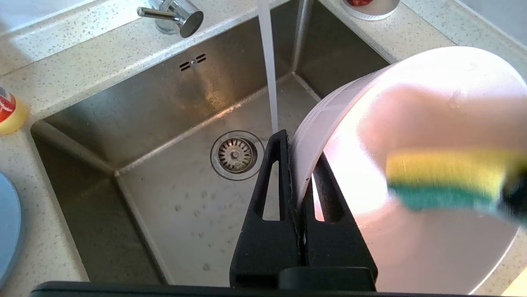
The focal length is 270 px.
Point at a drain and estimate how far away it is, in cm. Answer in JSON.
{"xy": [236, 151], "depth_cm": 58.3}
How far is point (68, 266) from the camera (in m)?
0.283
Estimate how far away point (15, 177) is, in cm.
33.0
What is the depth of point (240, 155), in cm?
57.9
